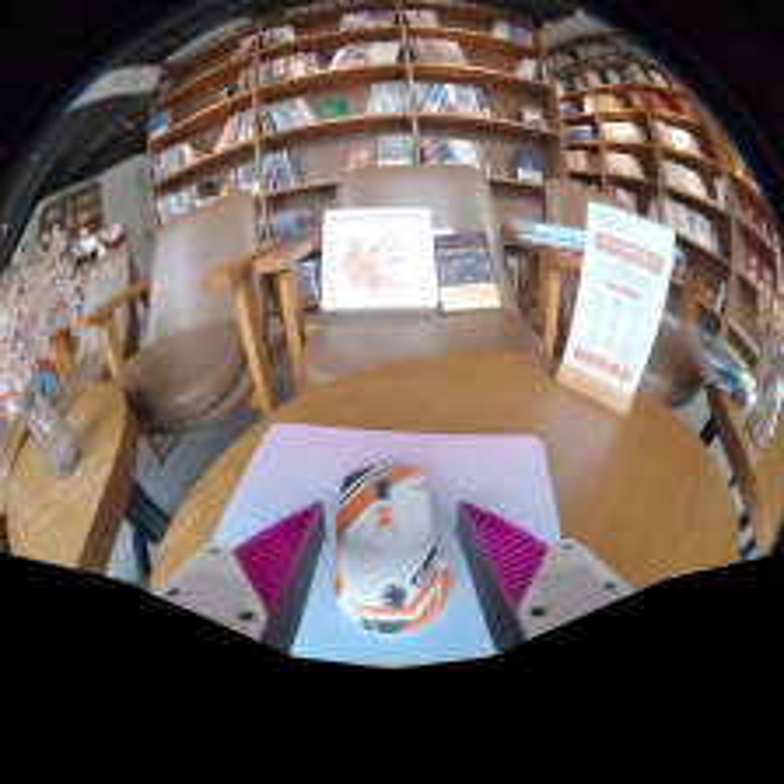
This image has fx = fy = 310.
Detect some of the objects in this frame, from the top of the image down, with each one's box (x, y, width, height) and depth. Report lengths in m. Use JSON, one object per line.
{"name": "book", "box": [343, 147, 25, 25], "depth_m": 1.399}
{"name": "book", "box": [514, 150, 28, 32], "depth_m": 1.278}
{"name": "brown leather chair", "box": [294, 164, 252, 221], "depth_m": 0.615}
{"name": "brown leather chair", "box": [84, 192, 189, 242], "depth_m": 0.638}
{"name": "white sign", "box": [564, 203, 112, 193], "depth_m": 0.210}
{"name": "white framed picture", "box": [322, 206, 116, 106], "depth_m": 0.736}
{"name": "book", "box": [434, 231, 66, 81], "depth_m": 0.721}
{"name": "small wooden table", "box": [150, 354, 588, 238], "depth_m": 0.199}
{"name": "white orange computer mouse", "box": [332, 466, 120, 168], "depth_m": 0.143}

